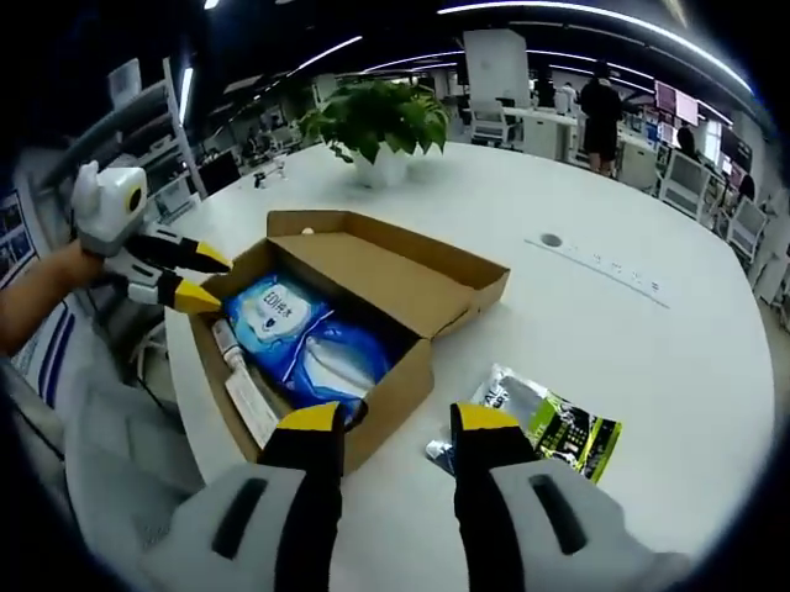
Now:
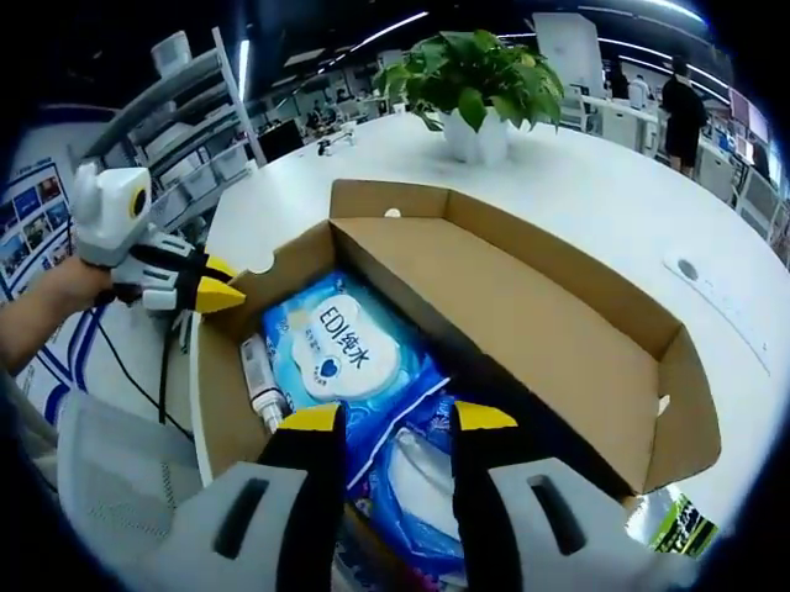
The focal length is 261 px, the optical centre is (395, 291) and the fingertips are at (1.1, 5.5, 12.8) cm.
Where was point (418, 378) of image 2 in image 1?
[317, 313]
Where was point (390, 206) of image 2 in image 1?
[306, 226]
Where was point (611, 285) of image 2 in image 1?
[450, 255]
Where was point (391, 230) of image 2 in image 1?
[309, 241]
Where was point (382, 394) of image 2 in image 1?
[299, 328]
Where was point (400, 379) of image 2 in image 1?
[308, 316]
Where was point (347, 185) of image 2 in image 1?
[278, 215]
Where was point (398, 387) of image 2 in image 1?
[307, 321]
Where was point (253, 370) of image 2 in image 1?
[223, 338]
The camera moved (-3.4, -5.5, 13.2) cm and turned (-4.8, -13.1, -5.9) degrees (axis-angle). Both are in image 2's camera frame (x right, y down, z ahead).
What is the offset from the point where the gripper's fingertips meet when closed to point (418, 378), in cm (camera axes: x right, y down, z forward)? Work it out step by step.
Match in image 1: (317, 313)
Lens distortion: small
Corrected for the turn = (317, 313) rotated by (4.8, 13.1, 5.9) degrees = (378, 286)
Shift in y = 286 - 378 = -92 px
Pixels from centre = 286 - 291 = -5 px
Depth = (focal length * move down - pixels from centre * move ahead) / shift = (261 * (-5.5) - (-5) * 13.2) / (-92) = (-1435.5 - (-66)) / (-92) = -1369.5 / (-92) = 14.9 cm
Right of the camera ≈ 1.3 cm
Down from the camera ≈ 5.2 cm
From the fingertips = (right, down, depth) - fingertips = (1.3, 5.2, 14.9) - (1.1, 5.5, 12.8) = (0.2, -0.3, 2.1) cm
Between the fingers? no
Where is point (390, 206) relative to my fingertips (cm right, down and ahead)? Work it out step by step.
Match in image 1: (306, 226)
Lens distortion: too large to triangulate
Estimated depth ≈ 26.9 cm
Right of the camera ≈ -0.6 cm
Down from the camera ≈ -9.1 cm
From the fingertips = (right, down, depth) - fingertips = (-0.6, -9.1, 26.9) - (1.1, 5.5, 12.8) = (-1.7, -14.6, 14.1) cm
Between the fingers? no
